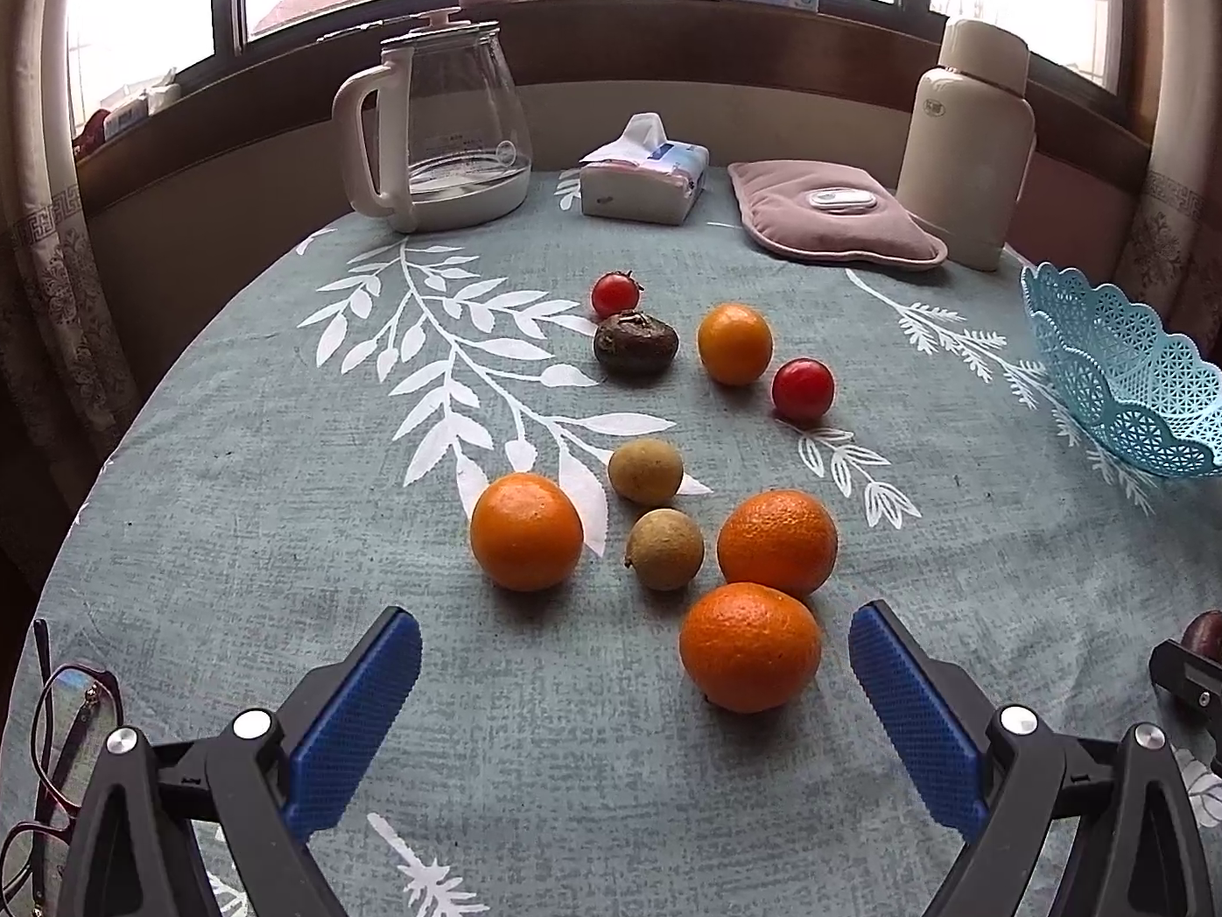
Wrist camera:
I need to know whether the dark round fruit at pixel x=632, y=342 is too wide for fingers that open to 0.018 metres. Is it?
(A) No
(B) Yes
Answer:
B
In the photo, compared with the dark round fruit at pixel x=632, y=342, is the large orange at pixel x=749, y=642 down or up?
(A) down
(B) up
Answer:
A
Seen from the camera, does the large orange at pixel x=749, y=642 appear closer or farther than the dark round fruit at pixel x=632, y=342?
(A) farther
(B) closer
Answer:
B
